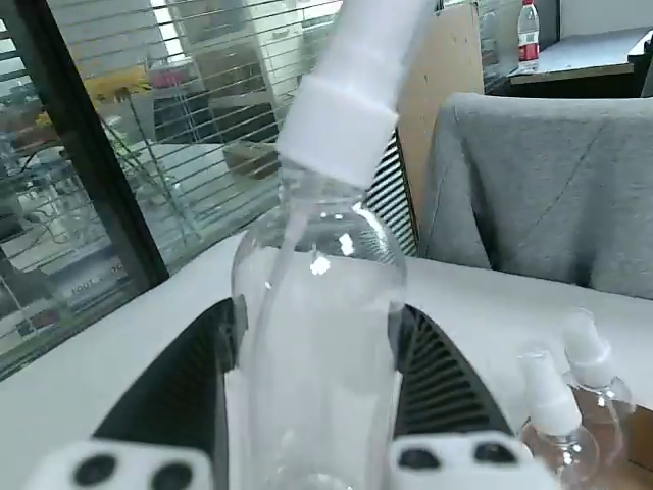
### How much distance lies between pixel [306, 429] and pixel [529, 299], point to point?
A. 205 mm
B. 410 mm
C. 290 mm
B

### How much distance lies between pixel [492, 278] and pixel [51, 240], point to point?
A. 1138 mm
B. 597 mm
C. 313 mm
D. 164 mm
B

### How much distance lies between pixel [453, 270] and pixel [41, 358], point to point?
A. 997 mm
B. 177 mm
C. 315 mm
D. 561 mm
D

